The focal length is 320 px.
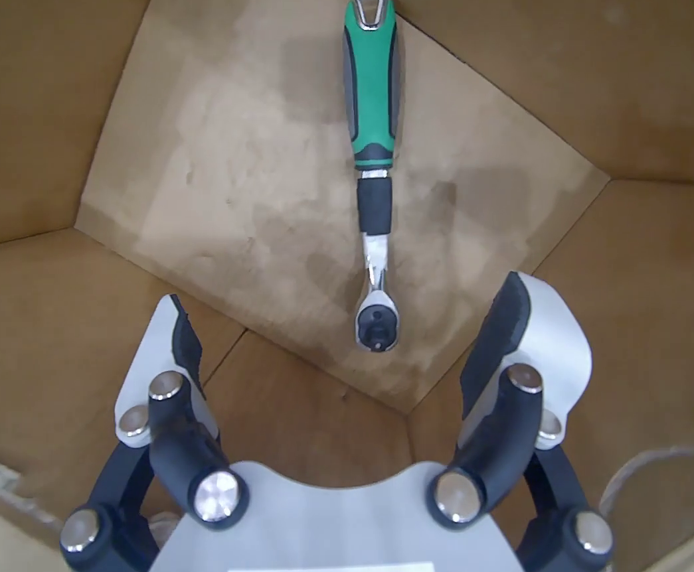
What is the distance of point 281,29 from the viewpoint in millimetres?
171

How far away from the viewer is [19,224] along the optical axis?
0.591ft

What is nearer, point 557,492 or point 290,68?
point 557,492

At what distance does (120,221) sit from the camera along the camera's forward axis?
22.0 cm

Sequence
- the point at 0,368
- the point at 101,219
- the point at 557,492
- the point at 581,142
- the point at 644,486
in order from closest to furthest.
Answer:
the point at 557,492
the point at 644,486
the point at 0,368
the point at 581,142
the point at 101,219

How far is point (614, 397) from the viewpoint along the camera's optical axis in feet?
0.424

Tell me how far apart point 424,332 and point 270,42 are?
0.213m

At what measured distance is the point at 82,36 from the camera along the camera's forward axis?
0.147 m

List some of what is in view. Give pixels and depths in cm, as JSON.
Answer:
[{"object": "ratchet", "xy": [372, 132], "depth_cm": 16.5}]

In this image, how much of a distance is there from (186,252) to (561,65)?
0.242 metres

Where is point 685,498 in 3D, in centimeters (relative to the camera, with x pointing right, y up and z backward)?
(10.5, -6.6, -9.0)

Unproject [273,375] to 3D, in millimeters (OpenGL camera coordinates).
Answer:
(-51, -64, -222)

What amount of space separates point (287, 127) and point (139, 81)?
0.314 feet

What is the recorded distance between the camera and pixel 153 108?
7.50 inches

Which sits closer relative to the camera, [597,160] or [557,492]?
[557,492]

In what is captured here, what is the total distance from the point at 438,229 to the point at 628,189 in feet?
0.371

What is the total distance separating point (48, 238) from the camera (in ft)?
0.659

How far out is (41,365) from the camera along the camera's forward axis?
143 mm
